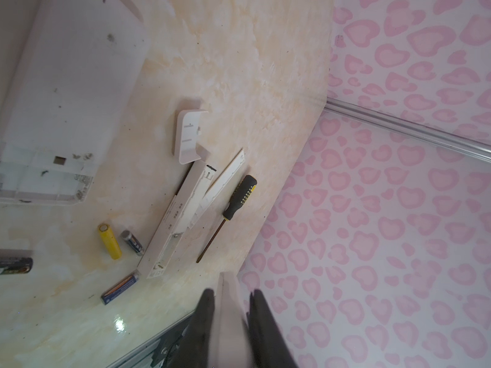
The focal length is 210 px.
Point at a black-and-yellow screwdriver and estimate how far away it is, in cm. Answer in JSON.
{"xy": [244, 189], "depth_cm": 39.5}
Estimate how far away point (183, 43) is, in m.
0.181
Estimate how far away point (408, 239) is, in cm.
64.1
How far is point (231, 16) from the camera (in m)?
0.212
